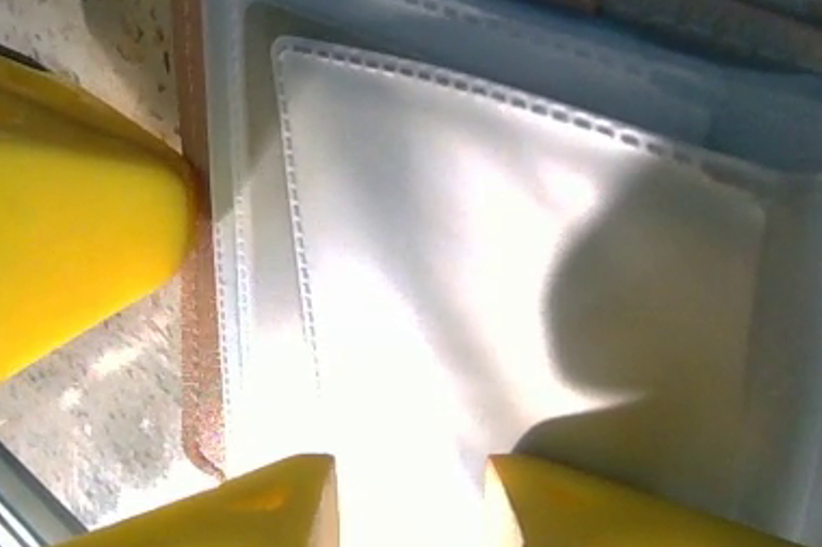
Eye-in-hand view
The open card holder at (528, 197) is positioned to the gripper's right.
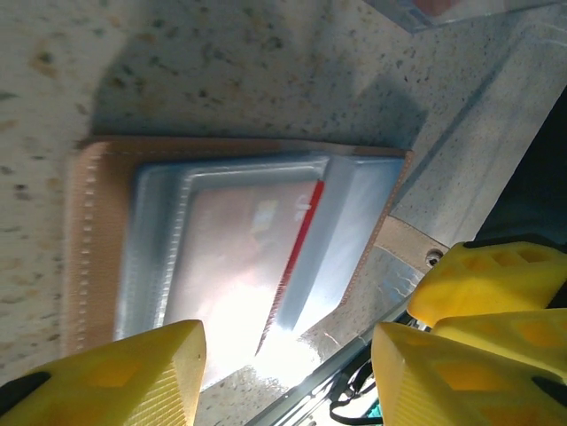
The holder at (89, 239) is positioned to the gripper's left.
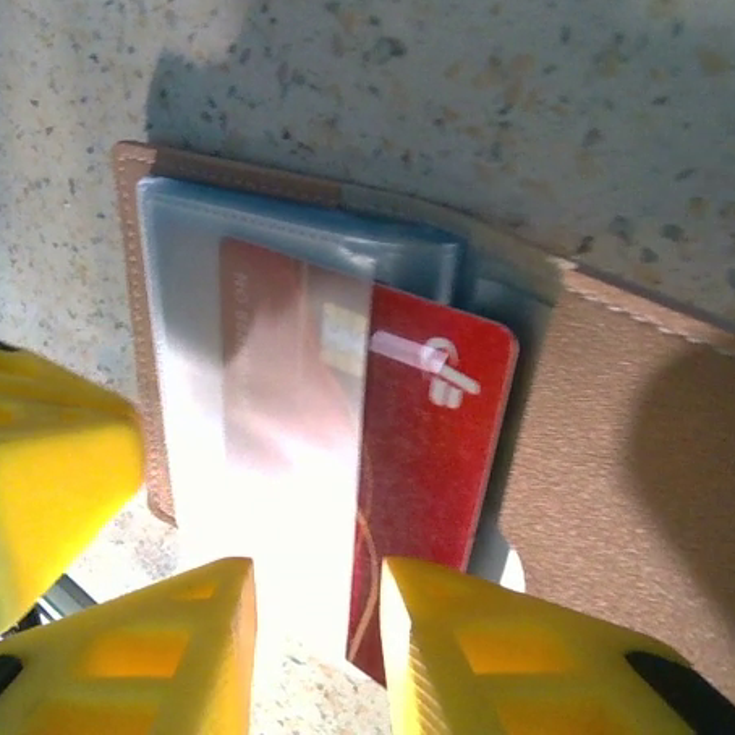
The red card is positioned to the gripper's right.
